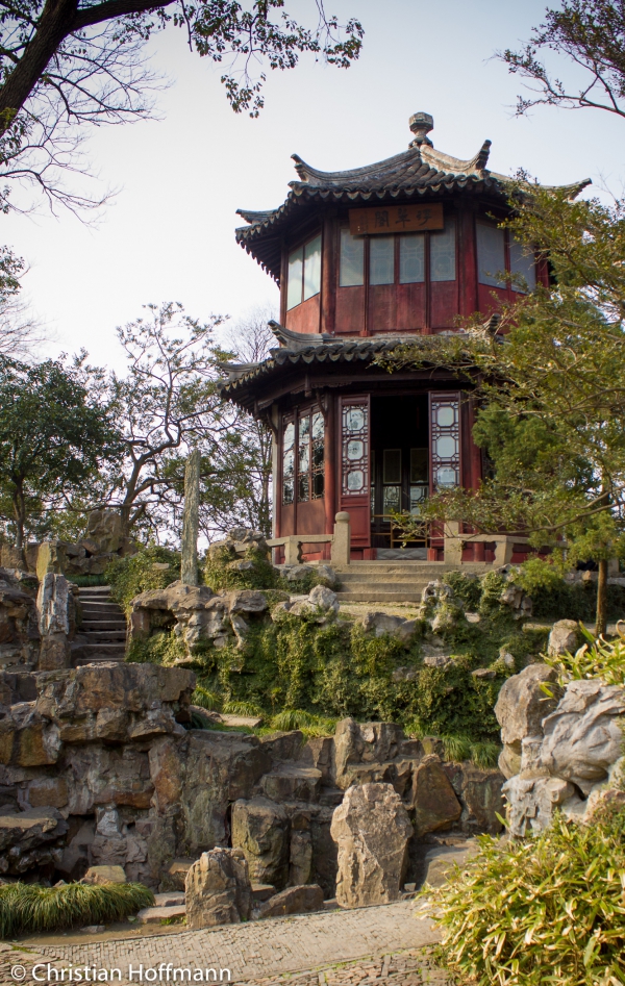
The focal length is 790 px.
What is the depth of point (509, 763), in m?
5.719
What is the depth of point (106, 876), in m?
6.803
